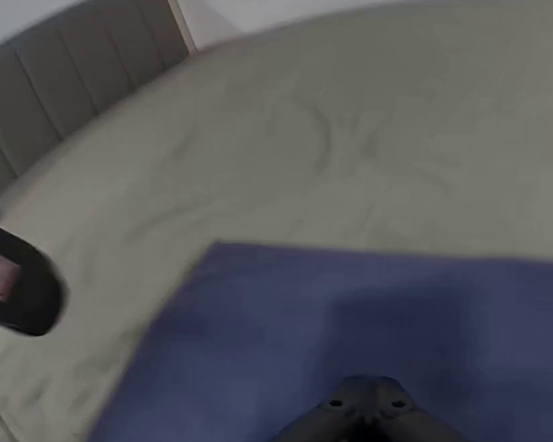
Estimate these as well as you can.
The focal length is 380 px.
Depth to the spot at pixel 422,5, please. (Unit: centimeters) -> Looks like 82.2 centimeters.
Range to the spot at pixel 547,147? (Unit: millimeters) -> That's 239 millimeters.
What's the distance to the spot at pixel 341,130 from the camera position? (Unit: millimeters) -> Looks like 373 millimeters.
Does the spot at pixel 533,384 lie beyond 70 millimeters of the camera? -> Yes
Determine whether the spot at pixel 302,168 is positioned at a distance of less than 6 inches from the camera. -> No
